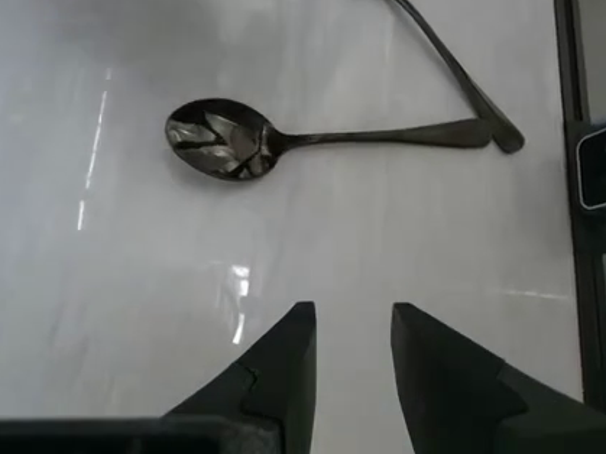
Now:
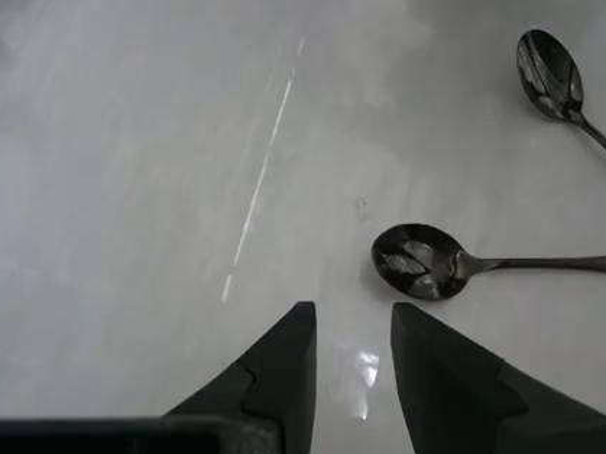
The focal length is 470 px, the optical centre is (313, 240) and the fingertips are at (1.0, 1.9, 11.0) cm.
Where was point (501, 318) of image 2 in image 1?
[314, 197]
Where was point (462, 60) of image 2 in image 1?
out of view
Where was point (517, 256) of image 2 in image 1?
[327, 131]
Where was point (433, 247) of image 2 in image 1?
[235, 122]
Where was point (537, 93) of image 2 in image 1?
out of view
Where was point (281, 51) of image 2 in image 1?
out of view
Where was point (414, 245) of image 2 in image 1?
[213, 118]
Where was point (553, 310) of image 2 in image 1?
[363, 183]
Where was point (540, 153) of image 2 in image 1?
[350, 25]
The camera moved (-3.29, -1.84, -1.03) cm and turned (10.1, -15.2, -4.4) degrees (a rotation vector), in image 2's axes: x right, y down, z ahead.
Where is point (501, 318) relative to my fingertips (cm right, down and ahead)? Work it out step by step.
Match in image 1: (314, 197)
Lens distortion: small
Corrected for the turn = (314, 197) rotated by (-10.1, 15.2, 4.4) degrees = (442, 286)
Shift in x = 442 − 501 = -59 px
Pixels from centre = 442 − 313 = 129 px
Depth = (focal length × move right − pixels from centre × move ahead) / shift = (470 × (-3.29) − 129 × (-1.03)) / (-59) = (-1546.3 − (-132.87)) / (-59) = -1413.43 / (-59) = 24.0 cm
Right of the camera = (x − centre x) × depth / focal length = (501 − 313) × 24.0 / 470 = 9.6 cm
Down from the camera = (y − centre y) × depth / focal length = (318 − 240) × 24.0 / 470 = 4.0 cm
Offset = (right, down, depth) − fingertips = (9.6, 4.0, 24.0) − (1.0, 1.9, 11.0) = (8.6, 2.1, 13.0) cm
Is that point where the fingertips would close? no
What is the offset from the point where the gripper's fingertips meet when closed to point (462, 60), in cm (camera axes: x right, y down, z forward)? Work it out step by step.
Match in image 1: out of view, so can't triangulate
Depth by eye ≈ 28.5 cm
Right of the camera = (x − centre x) × depth / focal length = (462 − 313) × 28.5 / 470 = 9.0 cm
Down from the camera = (y − centre y) × depth / focal length = (60 − 240) × 28.5 / 470 = -10.9 cm
Offset = (right, down, depth) − fingertips = (9.0, -10.9, 28.5) − (1.0, 1.9, 11.0) = (8.0, -12.8, 17.5) cm
Is that point where the fingertips would close? no
